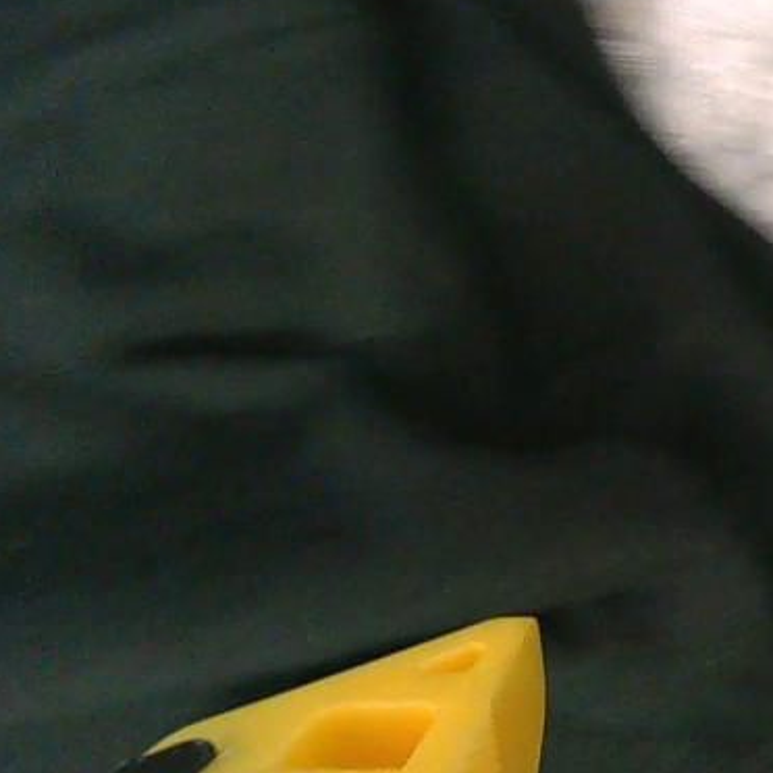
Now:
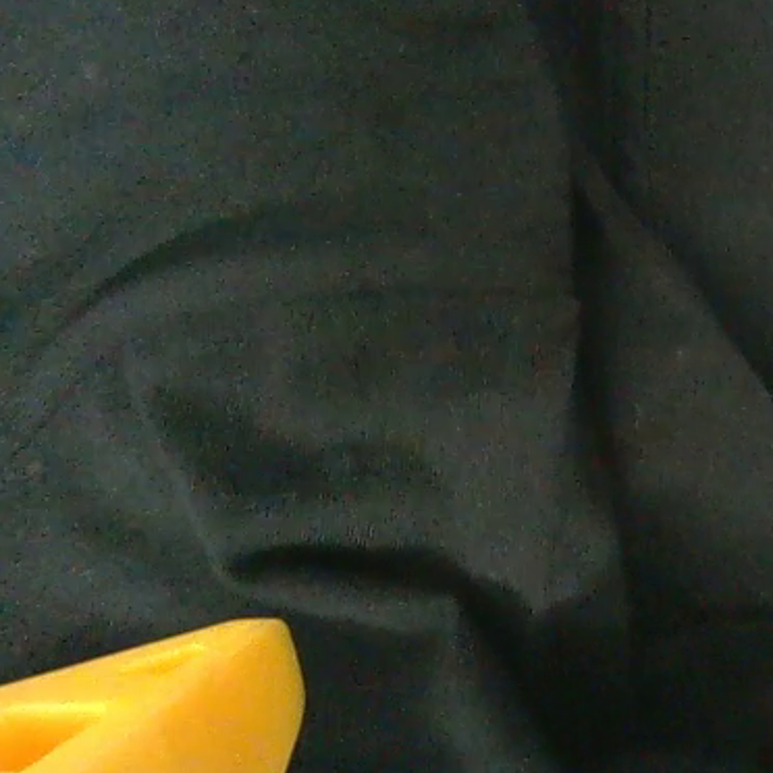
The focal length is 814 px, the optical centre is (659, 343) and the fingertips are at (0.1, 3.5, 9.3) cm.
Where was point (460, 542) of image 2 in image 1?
[333, 312]
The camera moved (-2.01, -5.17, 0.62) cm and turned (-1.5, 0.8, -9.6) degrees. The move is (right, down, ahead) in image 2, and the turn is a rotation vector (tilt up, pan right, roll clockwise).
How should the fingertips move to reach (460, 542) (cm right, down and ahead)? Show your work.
In image 1: (333, 312)
Lens distortion: small
With the camera's turn undone = (333, 312) rotated by (1.5, -0.8, 9.6) degrees = (331, 235)
Shift in y = 235 - 542 = -307 px
Pixels from centre = 235 - 343 = -108 px
Depth = (focal length * move down - pixels from centre * move ahead) / shift = (814 * (-5.17) - (-108) * 0.62) / (-307) = (-4208.38 - (-66.96)) / (-307) = -4141.42 / (-307) = 13.5 cm
Right of the camera = (x - centre x) * depth / focal length = (460 - 659) * 13.5 / 814 = -3.3 cm
Down from the camera = (y - centre y) * depth / focal length = (542 - 343) * 13.5 / 814 = 3.3 cm
From the fingertips = (right, down, depth) - fingertips = (-3.3, 3.3, 13.5) - (0.1, 3.5, 9.3) = (-3.4, -0.2, 4.2) cm
If I closed now, would that point be between the fingertips? no
